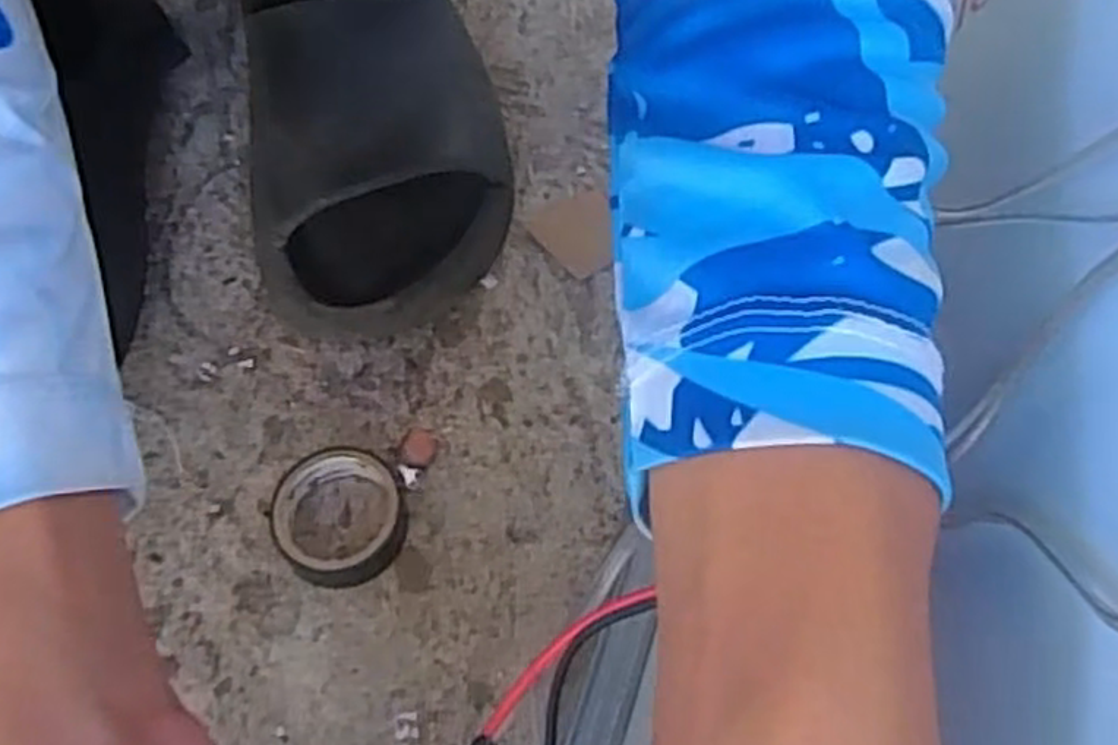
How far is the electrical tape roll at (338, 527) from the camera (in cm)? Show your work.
Endpoints: (335, 446), (335, 591)
Real size ≈ 5.7 cm
Apparent size = 591 − 446 = 145 px
Focal length ≈ 1030 px
Distance = focal length × real size ÷ apparent size = 1030 × 5.7 ÷ 145 = 40.5 cm
